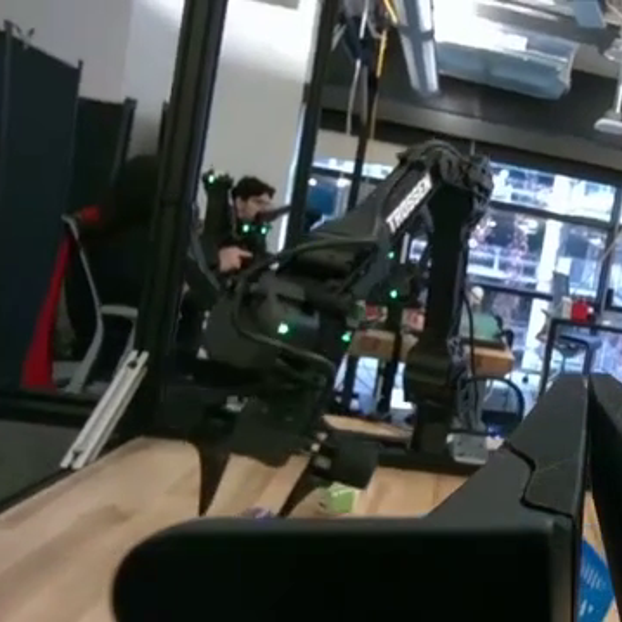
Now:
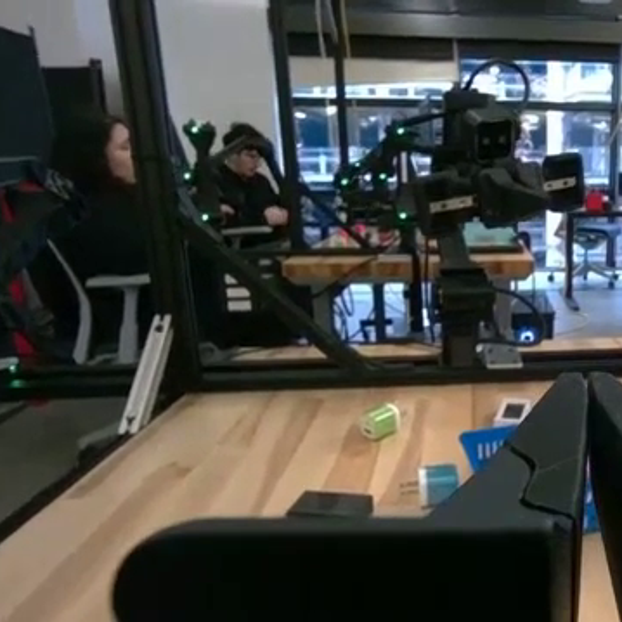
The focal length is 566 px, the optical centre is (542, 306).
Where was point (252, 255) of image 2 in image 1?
[242, 308]
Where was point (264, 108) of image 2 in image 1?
[281, 170]
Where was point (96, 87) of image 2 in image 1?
[125, 124]
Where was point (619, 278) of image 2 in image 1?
hidden
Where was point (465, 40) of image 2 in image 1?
[482, 143]
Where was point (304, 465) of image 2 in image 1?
hidden
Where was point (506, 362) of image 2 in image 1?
[474, 457]
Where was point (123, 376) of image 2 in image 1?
[80, 407]
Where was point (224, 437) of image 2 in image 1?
[172, 488]
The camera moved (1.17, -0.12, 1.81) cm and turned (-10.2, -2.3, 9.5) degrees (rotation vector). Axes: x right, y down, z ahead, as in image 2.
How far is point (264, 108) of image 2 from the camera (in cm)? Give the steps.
Same point in image 1: (281, 170)
Lens distortion: small
With the camera's turn undone = (281, 170) rotated by (10.2, 2.3, -9.5) degrees = (267, 108)
Parallax in x = 267 - 264 = 3 px, too small to triangulate
Depth by eye ≈ 275.3 cm
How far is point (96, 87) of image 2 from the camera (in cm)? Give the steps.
Same point in image 1: (125, 124)
Lens distortion: too large to triangulate
Depth by eye ≈ 308.6 cm
